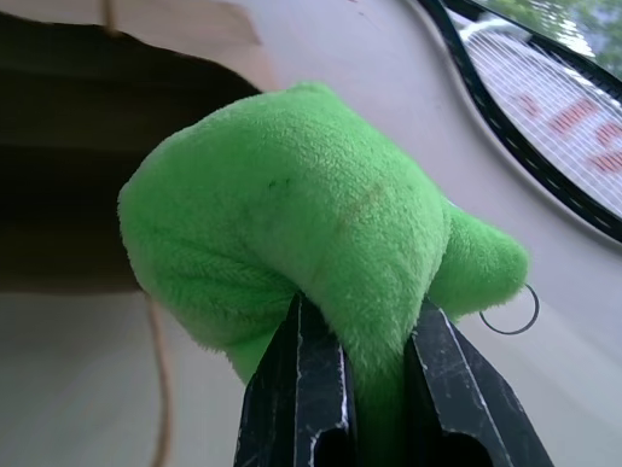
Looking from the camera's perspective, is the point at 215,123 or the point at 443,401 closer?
the point at 443,401

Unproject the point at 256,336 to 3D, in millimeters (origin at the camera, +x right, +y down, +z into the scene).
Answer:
(-11, 21, 98)

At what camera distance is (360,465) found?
0.066 metres

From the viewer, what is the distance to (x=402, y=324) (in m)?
0.071

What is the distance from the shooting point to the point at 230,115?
96 mm

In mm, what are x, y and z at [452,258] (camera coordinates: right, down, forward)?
(31, 6, 104)

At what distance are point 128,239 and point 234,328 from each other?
30 millimetres

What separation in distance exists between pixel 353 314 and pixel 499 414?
2.4 cm

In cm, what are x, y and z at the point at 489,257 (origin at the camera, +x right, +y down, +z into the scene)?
(4.3, 0.6, 11.2)

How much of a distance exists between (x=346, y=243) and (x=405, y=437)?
30mm

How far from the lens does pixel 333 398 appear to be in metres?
0.061

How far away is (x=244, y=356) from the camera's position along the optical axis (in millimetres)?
101

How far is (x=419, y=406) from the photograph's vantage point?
0.211 ft

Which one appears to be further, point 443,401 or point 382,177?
point 382,177

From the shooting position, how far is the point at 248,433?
0.060 metres

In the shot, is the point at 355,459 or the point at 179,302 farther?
the point at 179,302

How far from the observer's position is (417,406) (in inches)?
2.54

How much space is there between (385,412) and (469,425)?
13 mm

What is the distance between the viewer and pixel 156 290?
0.332 ft

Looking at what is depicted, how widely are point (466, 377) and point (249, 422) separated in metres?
0.030
